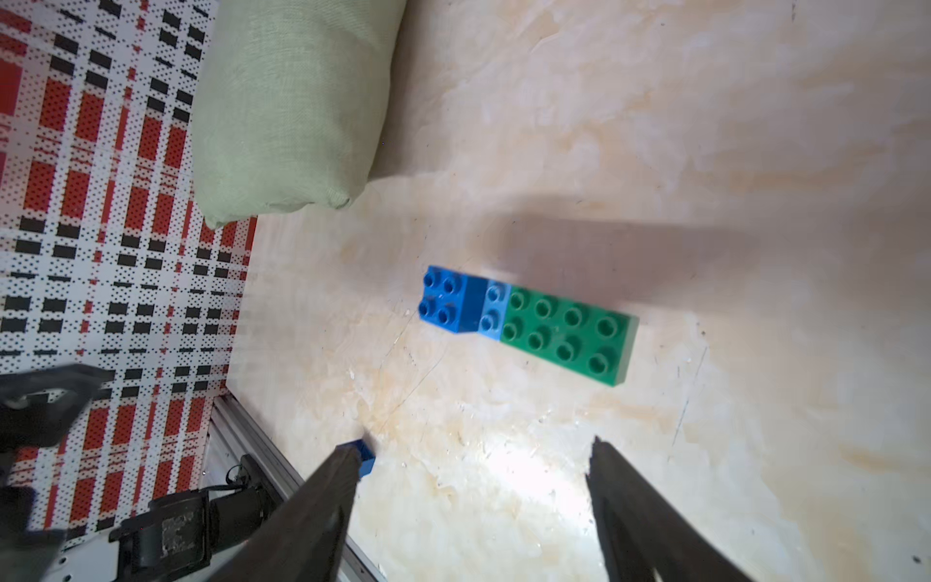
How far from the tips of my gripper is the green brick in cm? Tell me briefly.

Roughly 9cm.

